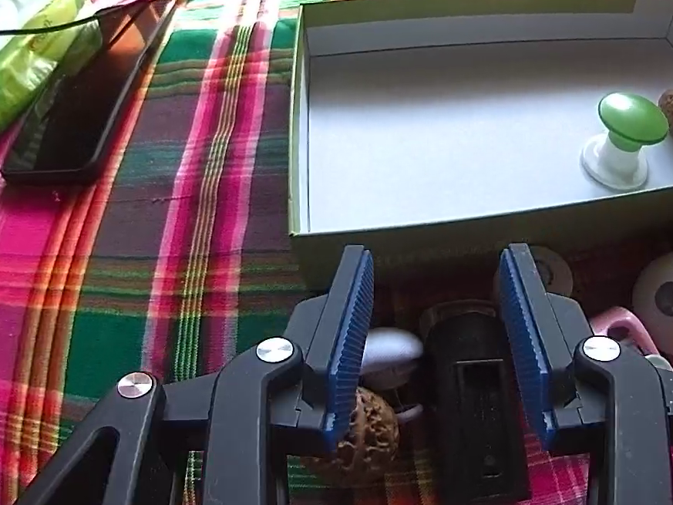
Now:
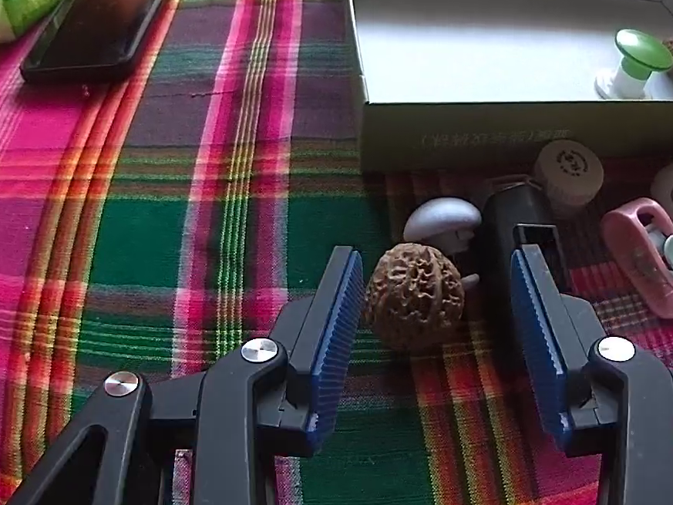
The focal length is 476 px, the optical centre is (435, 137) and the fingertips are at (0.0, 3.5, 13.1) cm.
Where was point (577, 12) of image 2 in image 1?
[568, 65]
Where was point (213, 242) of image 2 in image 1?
[169, 361]
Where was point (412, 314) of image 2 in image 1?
[336, 461]
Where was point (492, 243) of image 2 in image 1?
[433, 376]
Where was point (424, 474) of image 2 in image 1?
out of view
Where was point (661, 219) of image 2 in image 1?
[637, 334]
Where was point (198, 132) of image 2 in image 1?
[157, 243]
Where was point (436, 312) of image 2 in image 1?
[360, 460]
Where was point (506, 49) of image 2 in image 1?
[481, 125]
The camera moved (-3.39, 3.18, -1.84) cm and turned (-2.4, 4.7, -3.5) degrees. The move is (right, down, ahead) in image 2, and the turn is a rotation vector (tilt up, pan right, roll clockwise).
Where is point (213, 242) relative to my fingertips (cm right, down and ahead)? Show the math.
Same point in image 1: (169, 361)
Lens distortion: too large to triangulate
Depth ≈ 15.0 cm
Right of the camera ≈ -7.7 cm
Down from the camera ≈ 3.6 cm
From the fingertips = (right, down, depth) - fingertips = (-7.7, 3.6, 15.0) - (0.0, 3.5, 13.1) = (-7.7, 0.1, 1.9) cm
If I closed now, would that point be between the fingertips? no
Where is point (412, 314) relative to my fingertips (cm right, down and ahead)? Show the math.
Same point in image 1: (336, 461)
Lens distortion: too large to triangulate
Depth ≈ 12.2 cm
Right of the camera ≈ -0.6 cm
Down from the camera ≈ 4.8 cm
From the fingertips = (right, down, depth) - fingertips = (-0.6, 4.8, 12.2) - (0.0, 3.5, 13.1) = (-0.6, 1.3, -0.9) cm
If I closed now, would that point be between the fingertips? maybe
